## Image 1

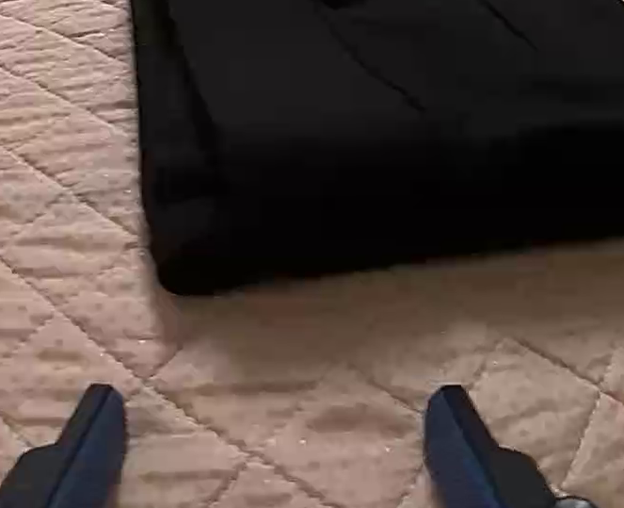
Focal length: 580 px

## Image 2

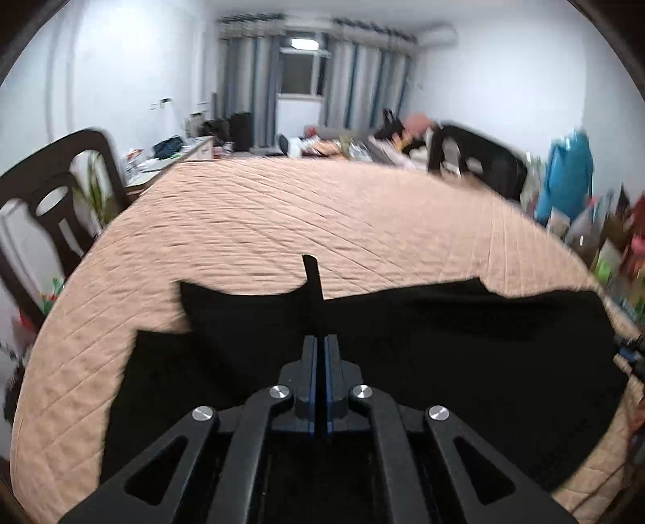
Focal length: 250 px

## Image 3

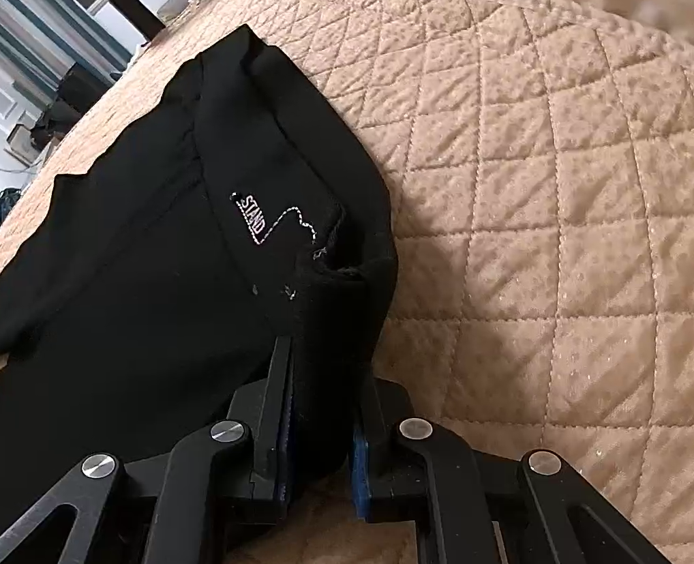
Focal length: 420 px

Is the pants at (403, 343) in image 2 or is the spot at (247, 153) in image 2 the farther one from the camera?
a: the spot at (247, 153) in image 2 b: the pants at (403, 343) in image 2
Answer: a
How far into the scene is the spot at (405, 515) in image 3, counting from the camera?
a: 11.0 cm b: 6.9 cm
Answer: b
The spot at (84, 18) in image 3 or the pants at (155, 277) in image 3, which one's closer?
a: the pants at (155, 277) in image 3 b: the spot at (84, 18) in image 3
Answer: a
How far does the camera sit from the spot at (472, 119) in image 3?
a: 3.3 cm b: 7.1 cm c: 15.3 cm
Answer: c
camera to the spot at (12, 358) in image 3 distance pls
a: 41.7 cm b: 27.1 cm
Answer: b
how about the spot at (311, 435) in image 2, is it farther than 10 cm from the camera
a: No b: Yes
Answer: a
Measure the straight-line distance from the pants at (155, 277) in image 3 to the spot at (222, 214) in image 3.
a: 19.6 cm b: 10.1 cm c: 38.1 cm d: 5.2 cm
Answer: d
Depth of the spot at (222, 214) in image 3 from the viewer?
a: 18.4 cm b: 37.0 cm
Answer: a
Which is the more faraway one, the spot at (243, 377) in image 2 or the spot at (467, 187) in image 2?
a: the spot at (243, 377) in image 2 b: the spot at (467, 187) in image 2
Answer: b
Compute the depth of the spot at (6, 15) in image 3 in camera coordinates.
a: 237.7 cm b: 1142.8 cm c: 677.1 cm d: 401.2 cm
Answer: a
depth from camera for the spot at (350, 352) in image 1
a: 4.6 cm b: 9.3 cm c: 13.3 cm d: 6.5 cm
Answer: c
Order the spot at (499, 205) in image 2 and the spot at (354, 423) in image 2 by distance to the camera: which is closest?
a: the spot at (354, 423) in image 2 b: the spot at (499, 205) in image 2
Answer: a
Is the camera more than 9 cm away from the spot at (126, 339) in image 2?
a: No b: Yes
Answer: b
